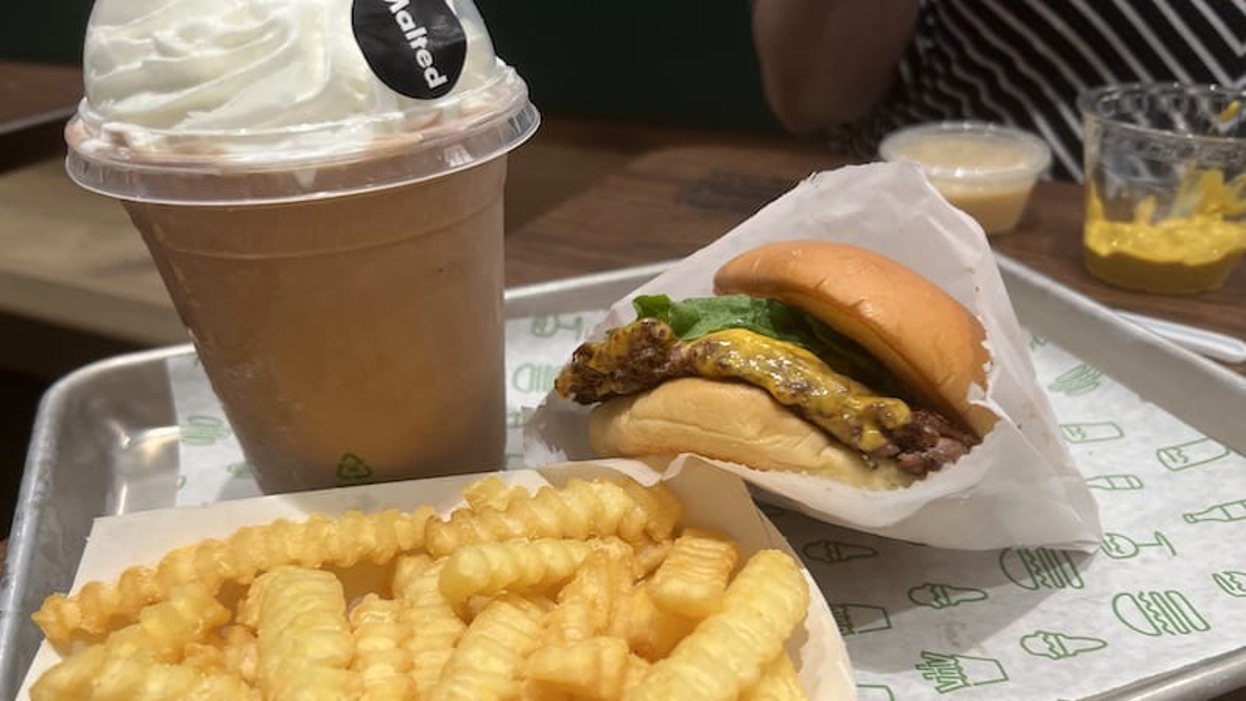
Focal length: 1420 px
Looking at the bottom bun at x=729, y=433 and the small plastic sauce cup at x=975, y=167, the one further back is the small plastic sauce cup.
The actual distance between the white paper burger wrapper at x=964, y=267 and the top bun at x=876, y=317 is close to 5.8 cm.
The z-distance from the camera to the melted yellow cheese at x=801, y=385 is 34.9 cm.
